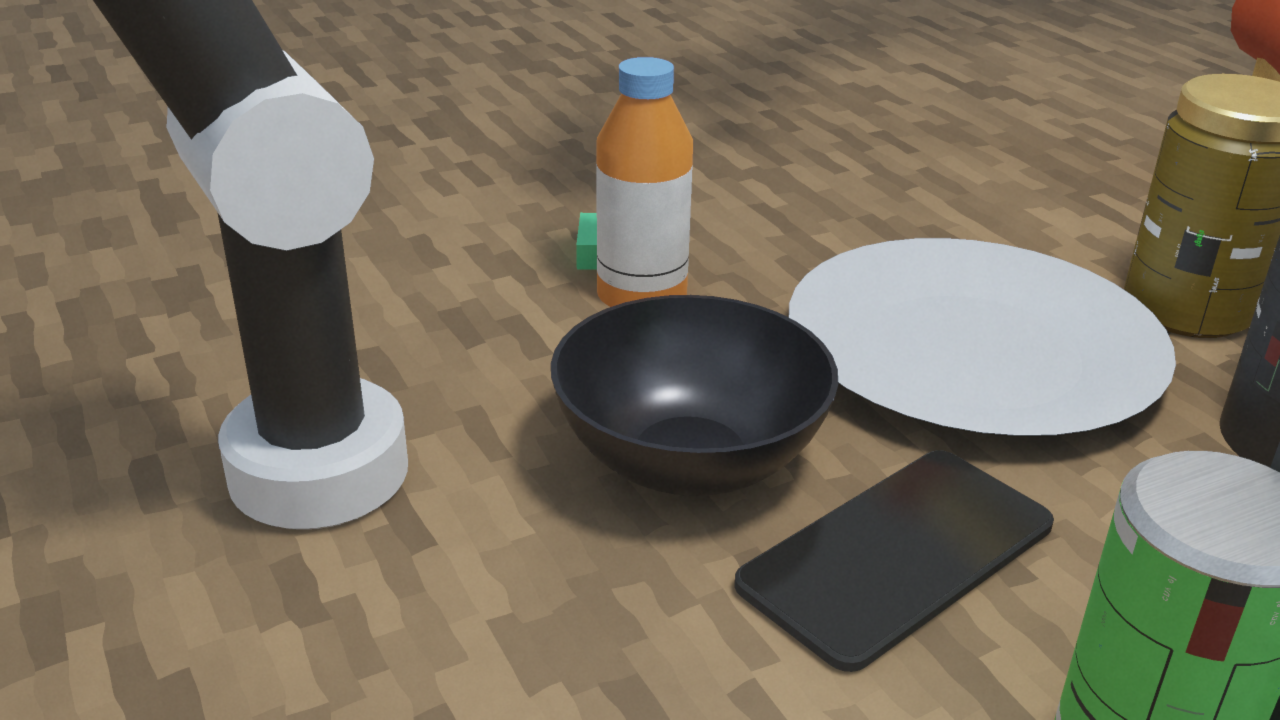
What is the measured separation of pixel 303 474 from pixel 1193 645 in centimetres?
36.1

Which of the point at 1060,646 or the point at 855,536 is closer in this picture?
the point at 1060,646

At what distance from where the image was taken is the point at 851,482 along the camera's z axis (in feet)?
1.981

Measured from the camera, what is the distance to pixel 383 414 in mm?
585

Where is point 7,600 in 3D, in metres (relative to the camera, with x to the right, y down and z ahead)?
(-0.267, 0.102, 0.527)

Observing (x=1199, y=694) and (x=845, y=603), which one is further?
(x=845, y=603)

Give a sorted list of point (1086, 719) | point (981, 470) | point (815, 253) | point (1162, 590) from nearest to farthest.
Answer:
point (1162, 590) < point (1086, 719) < point (981, 470) < point (815, 253)

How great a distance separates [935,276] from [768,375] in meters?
0.177

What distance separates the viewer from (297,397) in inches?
21.50

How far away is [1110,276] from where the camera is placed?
2.569ft

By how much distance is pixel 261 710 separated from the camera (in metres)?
0.479

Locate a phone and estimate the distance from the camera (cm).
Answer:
[892,558], 54.6 cm

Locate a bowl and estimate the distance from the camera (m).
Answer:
(693, 391), 0.650 m

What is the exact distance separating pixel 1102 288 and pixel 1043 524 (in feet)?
0.725

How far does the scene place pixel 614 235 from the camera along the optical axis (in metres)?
0.713

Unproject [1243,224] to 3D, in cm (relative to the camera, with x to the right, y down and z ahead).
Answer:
(32.7, -7.3, 67.6)

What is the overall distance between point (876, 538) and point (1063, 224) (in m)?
0.380

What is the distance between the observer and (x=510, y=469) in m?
0.608

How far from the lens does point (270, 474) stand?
550 millimetres
